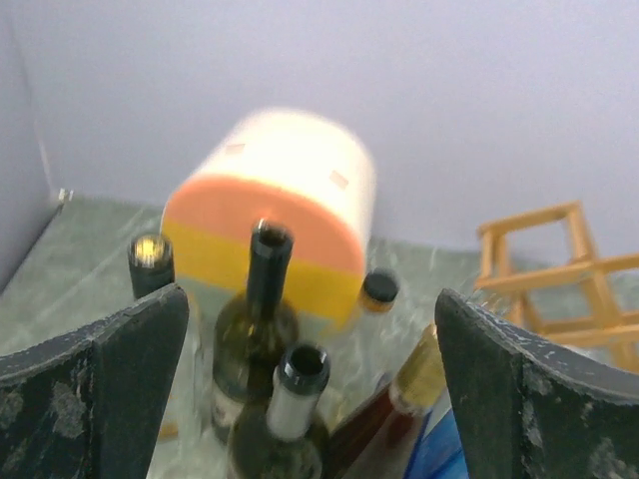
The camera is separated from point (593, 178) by 682 millimetres.
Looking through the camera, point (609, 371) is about 77 millimetres away.
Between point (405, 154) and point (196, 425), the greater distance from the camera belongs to point (405, 154).
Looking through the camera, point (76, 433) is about 83 millimetres away.
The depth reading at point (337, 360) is 576 millimetres.
